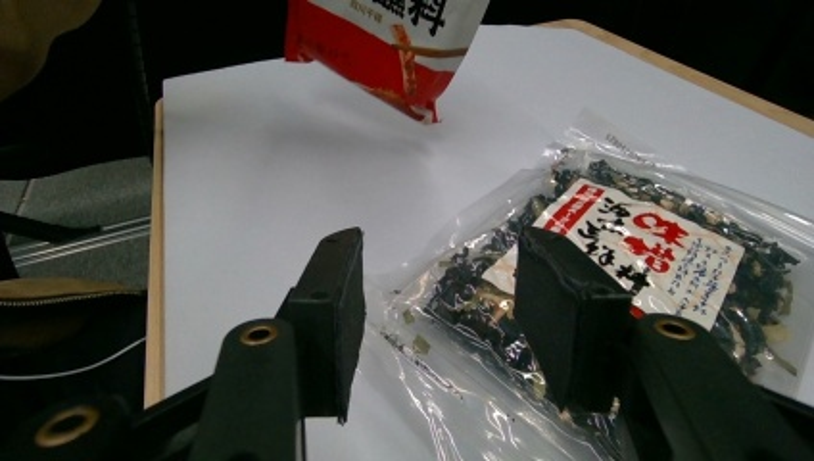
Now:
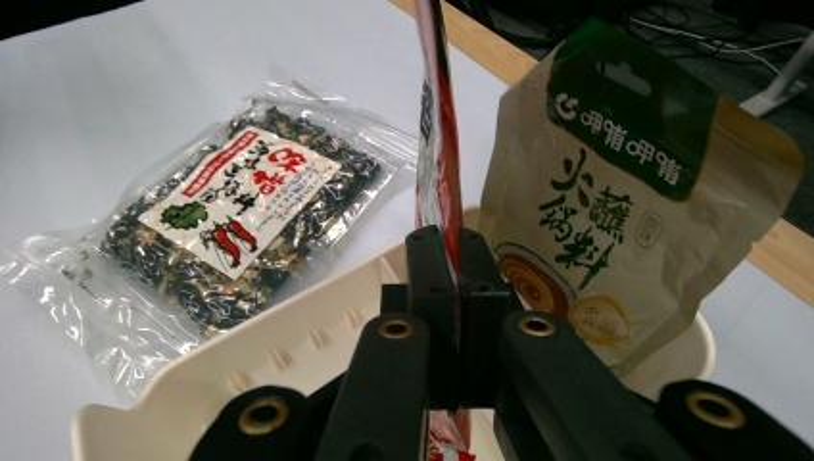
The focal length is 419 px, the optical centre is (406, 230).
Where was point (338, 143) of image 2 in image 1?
[714, 217]
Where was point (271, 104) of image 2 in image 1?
[596, 157]
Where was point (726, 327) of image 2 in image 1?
out of view
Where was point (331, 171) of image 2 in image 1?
[733, 254]
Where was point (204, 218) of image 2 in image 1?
hidden
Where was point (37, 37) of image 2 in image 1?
[283, 64]
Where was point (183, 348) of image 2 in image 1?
out of view
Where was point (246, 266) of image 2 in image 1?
hidden
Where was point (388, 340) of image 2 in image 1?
on the gripper
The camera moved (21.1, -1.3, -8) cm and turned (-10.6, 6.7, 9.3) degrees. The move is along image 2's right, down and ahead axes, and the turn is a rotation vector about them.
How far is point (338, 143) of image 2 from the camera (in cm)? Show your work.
Same point in image 1: (714, 217)
Lens distortion: small
Corrected for the turn = (714, 217) rotated by (10.6, -6.7, -9.3) degrees = (641, 98)
Disparity in x = 641 - 338 = 303 px
Pixels from centre = 641 - 406 = 235 px
Depth = (focal length × move right - pixels from centre × move ahead) / disparity = (419 × 21.1 - 235 × (-8)) / 303 = (8840.9 - (-1880)) / 303 = 10720.9 / 303 = 35.4 cm
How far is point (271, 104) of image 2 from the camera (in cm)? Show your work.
Same point in image 1: (596, 157)
Lens distortion: small
Corrected for the turn = (596, 157) rotated by (10.6, -6.7, -9.3) degrees = (528, 52)
Disparity in x = 528 - 271 = 257 px
Pixels from centre = 528 - 406 = 122 px
Depth = (focal length × move right - pixels from centre × move ahead) / disparity = (419 × 21.1 - 122 × (-8)) / 257 = (8840.9 - (-976)) / 257 = 9816.9 / 257 = 38.2 cm
